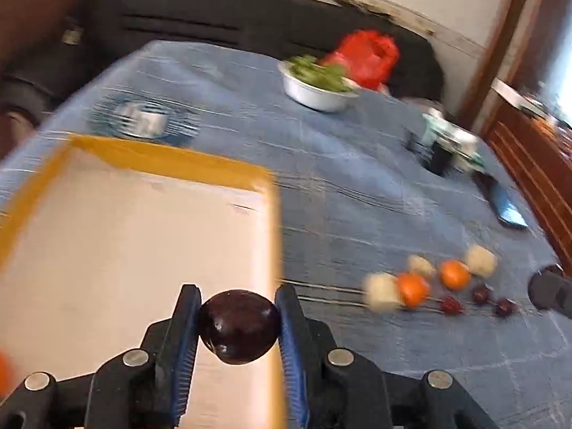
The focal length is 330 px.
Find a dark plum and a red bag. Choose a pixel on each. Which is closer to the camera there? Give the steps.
Dark plum: pixel (238, 322), depth ≈ 9.8 cm
Red bag: pixel (369, 55), depth ≈ 103.9 cm
Depths: 9.8 < 103.9
Closer: dark plum
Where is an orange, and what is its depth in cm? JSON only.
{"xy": [414, 288], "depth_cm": 28.2}
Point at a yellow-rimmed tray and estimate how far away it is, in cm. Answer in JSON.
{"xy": [91, 254], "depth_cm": 27.2}
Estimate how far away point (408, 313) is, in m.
0.292
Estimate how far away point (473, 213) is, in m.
0.445
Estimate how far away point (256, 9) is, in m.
1.351
